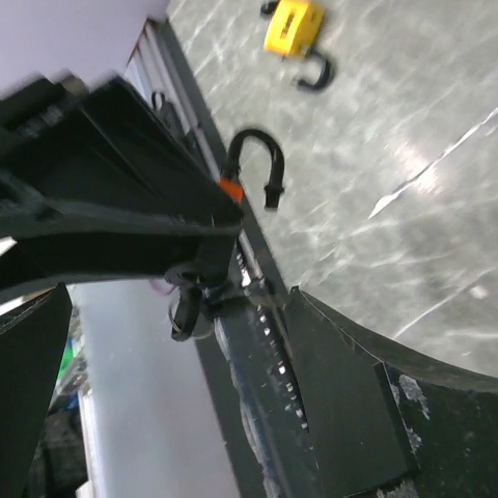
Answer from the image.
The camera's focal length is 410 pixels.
Input: How much does the wrist need to advance for the fingertips to be even with the shackle at (x=255, y=166)? (Unit: cm) Reply in plain English.
Output: 25.6 cm forward.
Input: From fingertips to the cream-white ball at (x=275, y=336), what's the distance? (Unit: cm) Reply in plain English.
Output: I'd need a view that shows the cream-white ball, and this one doesn't.
